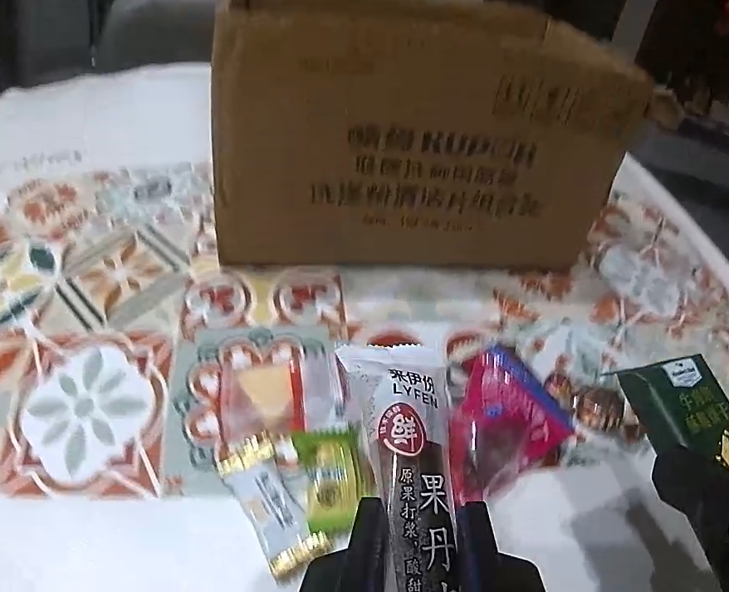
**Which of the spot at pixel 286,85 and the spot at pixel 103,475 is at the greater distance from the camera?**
the spot at pixel 286,85

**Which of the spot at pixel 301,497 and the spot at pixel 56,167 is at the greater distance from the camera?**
the spot at pixel 56,167

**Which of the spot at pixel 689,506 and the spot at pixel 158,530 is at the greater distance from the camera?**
the spot at pixel 158,530

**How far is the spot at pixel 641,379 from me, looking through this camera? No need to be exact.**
roughly 14 centimeters

